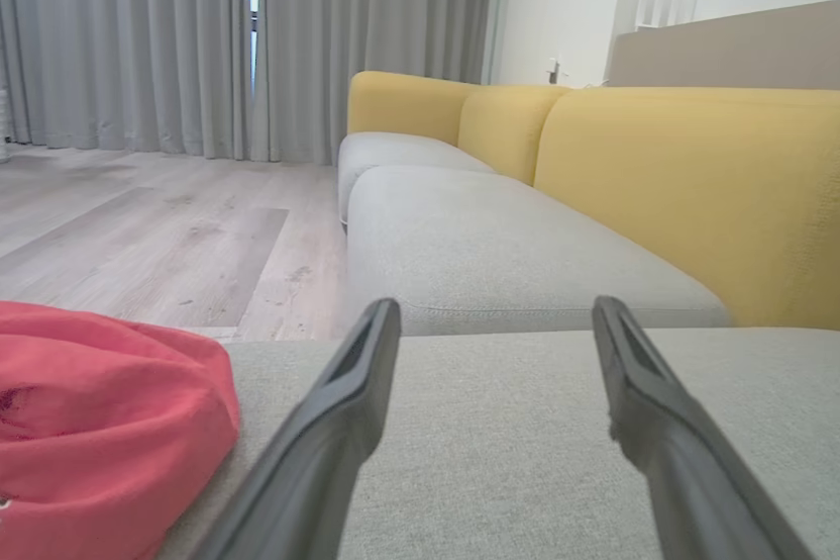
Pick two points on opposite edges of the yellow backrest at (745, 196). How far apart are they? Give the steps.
Physical size ≈ 39.8 cm
Edges: (732, 311), (758, 90)
Size in pixels = √((758 - 732)² + (311 - 90)²) = 223 px
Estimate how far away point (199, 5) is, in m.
2.926
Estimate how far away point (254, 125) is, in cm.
323.0
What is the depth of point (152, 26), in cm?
290.3
